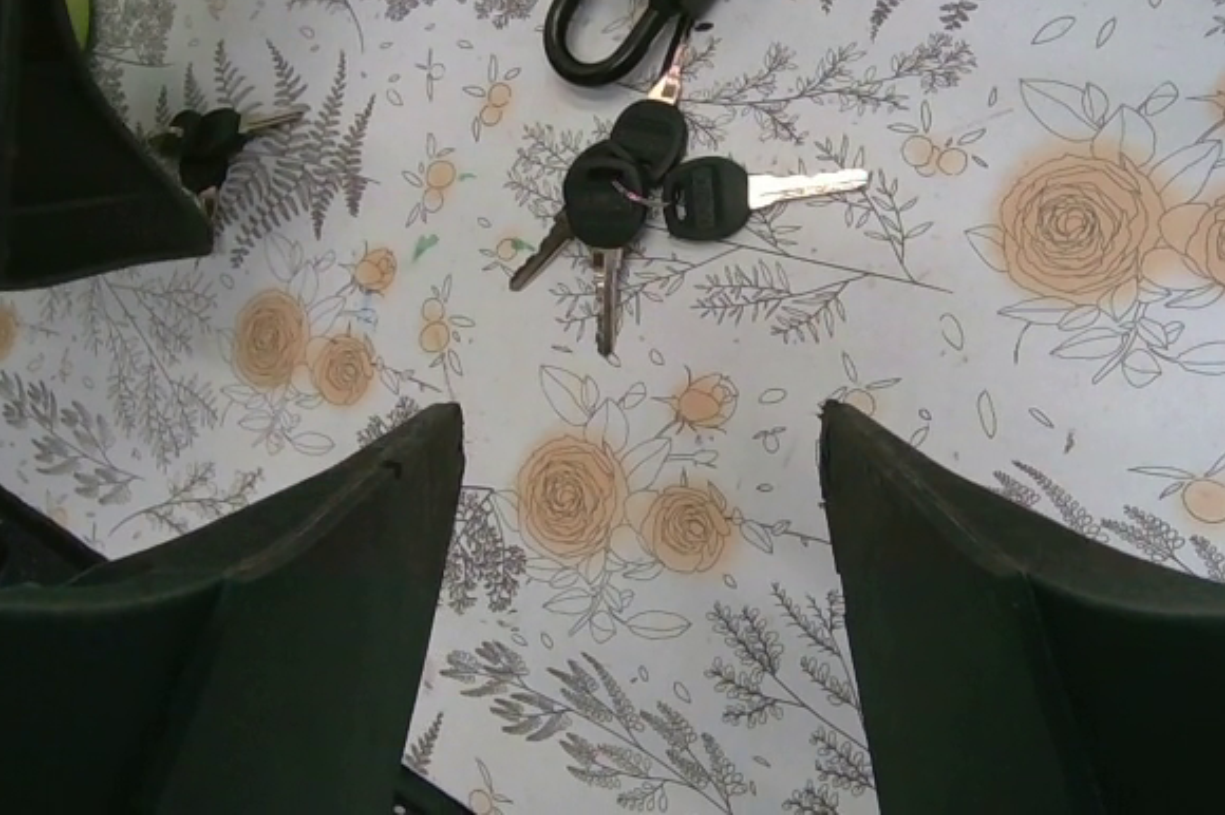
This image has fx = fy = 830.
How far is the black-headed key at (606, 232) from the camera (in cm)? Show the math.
Real size ≈ 6.8 cm
Edge pixels: (606, 144), (606, 355)
Size in pixels = 355 − 144 = 211 px
Distance from the camera = focal length × real size / size in pixels = 830 × 6.8 / 211 = 26.7 cm
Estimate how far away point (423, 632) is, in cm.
12.4
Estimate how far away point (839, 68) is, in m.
0.26
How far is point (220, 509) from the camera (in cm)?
32.7
